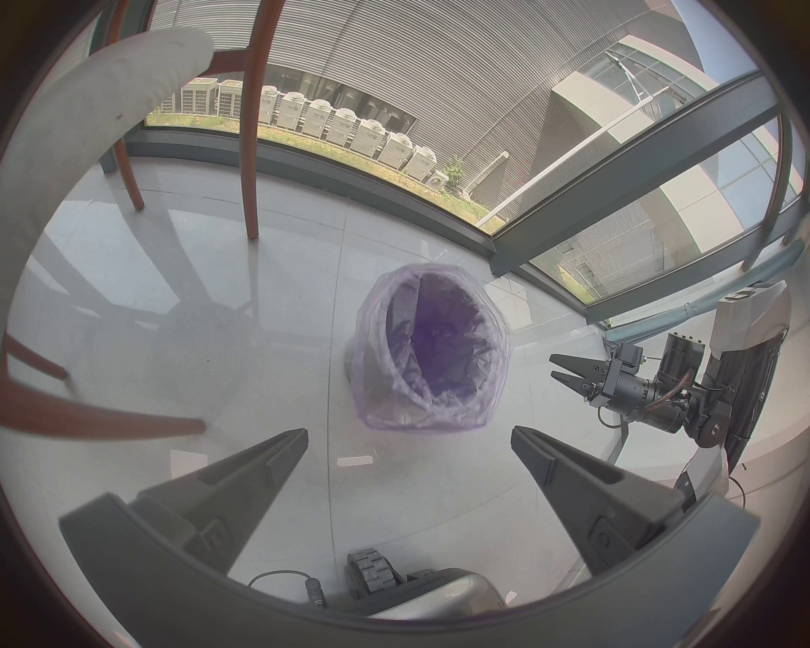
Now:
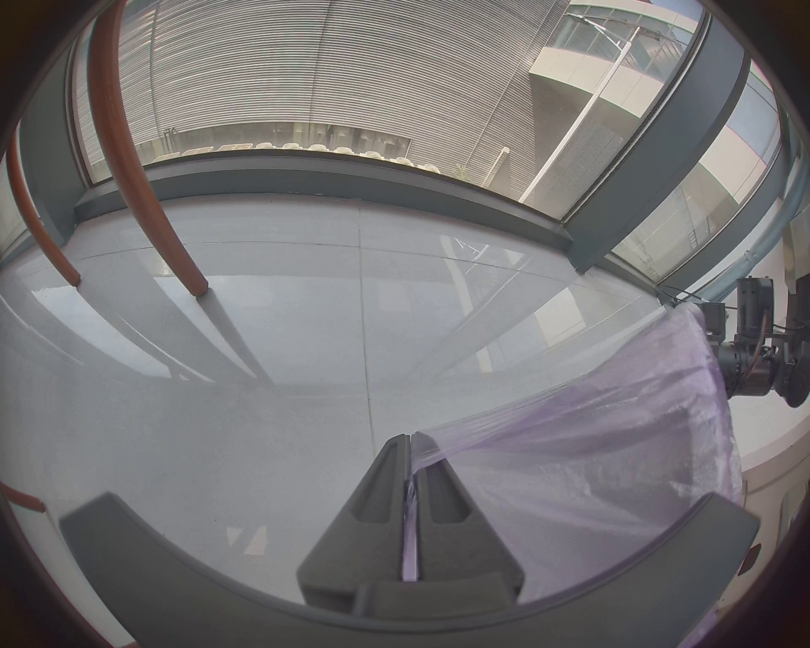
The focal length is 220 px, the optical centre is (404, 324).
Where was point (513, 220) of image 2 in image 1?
[454, 233]
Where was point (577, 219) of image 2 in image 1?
[504, 237]
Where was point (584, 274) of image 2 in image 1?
[499, 277]
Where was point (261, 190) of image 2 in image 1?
[289, 178]
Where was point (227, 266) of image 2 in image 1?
[264, 225]
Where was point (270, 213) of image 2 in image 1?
[294, 197]
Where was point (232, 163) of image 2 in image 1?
[272, 153]
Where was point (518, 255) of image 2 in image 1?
[453, 257]
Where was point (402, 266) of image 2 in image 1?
[366, 248]
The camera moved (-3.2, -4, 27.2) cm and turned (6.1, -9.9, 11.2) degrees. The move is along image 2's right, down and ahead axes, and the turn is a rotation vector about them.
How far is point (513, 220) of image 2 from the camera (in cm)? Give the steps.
Match in image 1: (454, 233)
Lens distortion: too large to triangulate
Estimated depth ~ 48.3 cm
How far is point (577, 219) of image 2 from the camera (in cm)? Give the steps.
Match in image 1: (504, 237)
Lens distortion: too large to triangulate
Estimated depth ~ 52.4 cm
